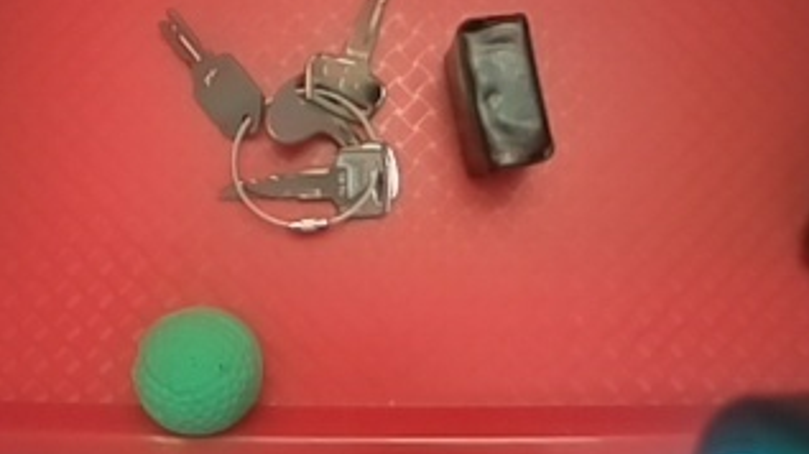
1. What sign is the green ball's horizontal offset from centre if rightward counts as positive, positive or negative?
negative
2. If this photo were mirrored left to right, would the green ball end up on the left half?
no
